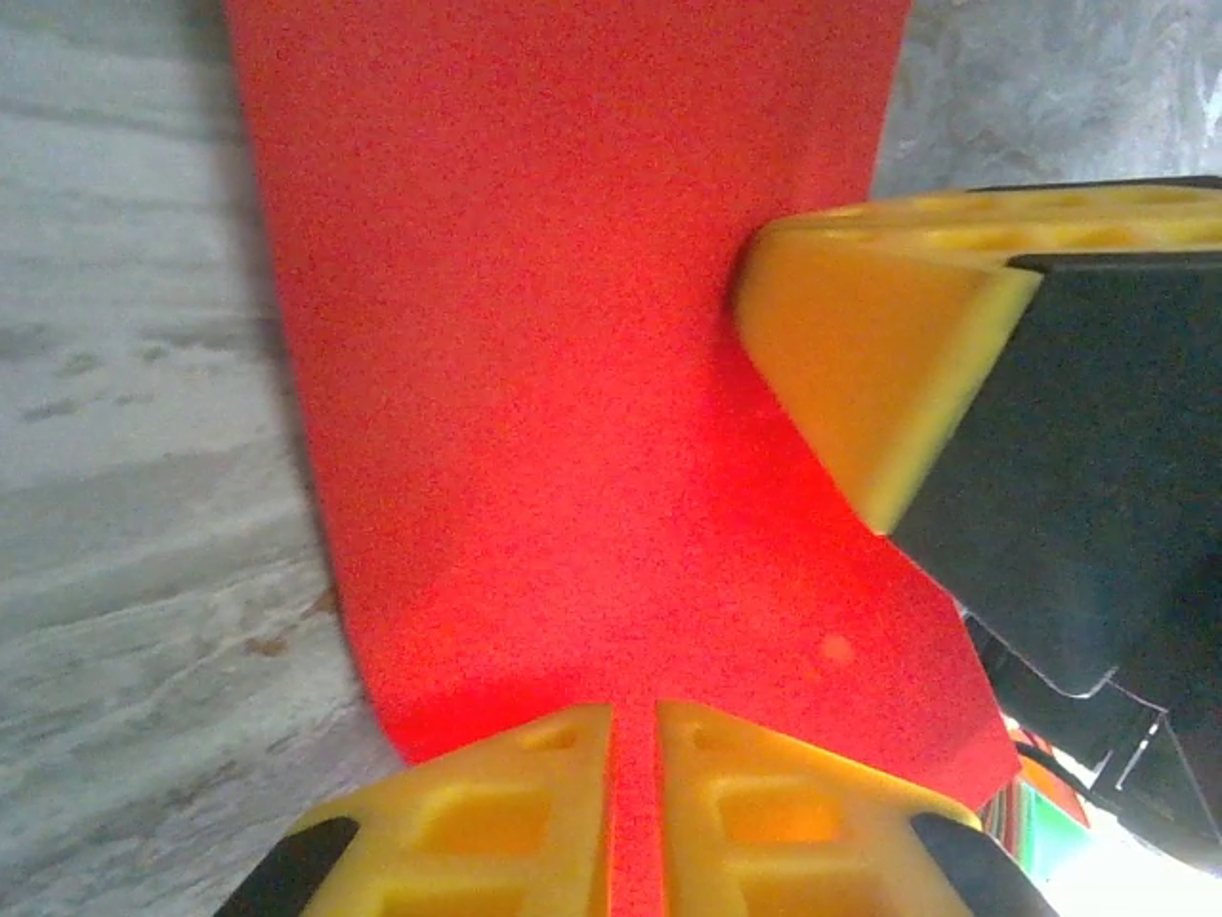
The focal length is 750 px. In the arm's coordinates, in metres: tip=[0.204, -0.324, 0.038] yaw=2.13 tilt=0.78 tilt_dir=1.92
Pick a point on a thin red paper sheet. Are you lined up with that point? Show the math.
Thin red paper sheet: at (579, 507)
Where the gripper would land if lowered straight down: (522, 643)
Offset right in the image ≈ 0.011 m
Offset up in the image ≈ 0.018 m
Image right, in the arm's axes = (cos(yaw), sin(yaw)) = (cos(2.13), sin(2.13)) = (-0.531, 0.848)
Image up, in the arm's axes = (-sin(yaw), cos(yaw)) = (-0.848, -0.531)
Move = offset right * image right + offset up * image up = 0.011 * (-0.531, 0.848) + 0.018 * (-0.848, -0.531) = (-0.021, 0.000) m
Target = tip + move = (0.204, -0.324) + (-0.021, 0.000) = (0.183, -0.324) m
Length of the move = sqrt((-0.021)^2 + 0.000^2) = 0.021 m
Lined up (within 0.02 m)? 0.021 >= 0.02, so no
